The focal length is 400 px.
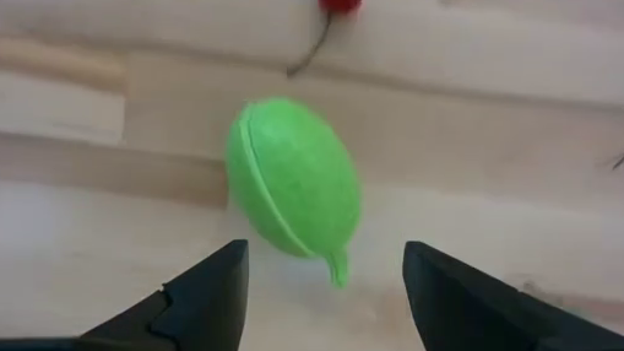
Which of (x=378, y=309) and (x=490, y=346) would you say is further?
(x=378, y=309)

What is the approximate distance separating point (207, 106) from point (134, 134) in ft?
0.12

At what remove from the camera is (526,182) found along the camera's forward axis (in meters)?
0.20

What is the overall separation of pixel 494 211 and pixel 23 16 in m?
0.24

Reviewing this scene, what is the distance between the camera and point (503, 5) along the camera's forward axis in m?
0.19

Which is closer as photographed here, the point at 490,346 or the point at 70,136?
the point at 490,346

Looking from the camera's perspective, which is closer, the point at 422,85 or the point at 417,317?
the point at 417,317

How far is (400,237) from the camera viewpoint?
19.9 cm

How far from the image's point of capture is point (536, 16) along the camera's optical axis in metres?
0.19

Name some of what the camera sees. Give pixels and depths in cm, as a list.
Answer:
- green fruit (294, 178): 14.7 cm

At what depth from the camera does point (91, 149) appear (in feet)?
0.59

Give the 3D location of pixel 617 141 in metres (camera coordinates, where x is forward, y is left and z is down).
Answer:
(0.205, -0.152, -0.017)

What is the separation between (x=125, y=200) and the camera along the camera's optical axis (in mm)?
184

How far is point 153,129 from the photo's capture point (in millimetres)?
182

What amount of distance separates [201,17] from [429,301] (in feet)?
0.51

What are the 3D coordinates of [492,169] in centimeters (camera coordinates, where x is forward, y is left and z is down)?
(20.0, -8.9, -0.3)

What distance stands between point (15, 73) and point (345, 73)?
0.15 meters

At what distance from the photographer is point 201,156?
7.30 inches
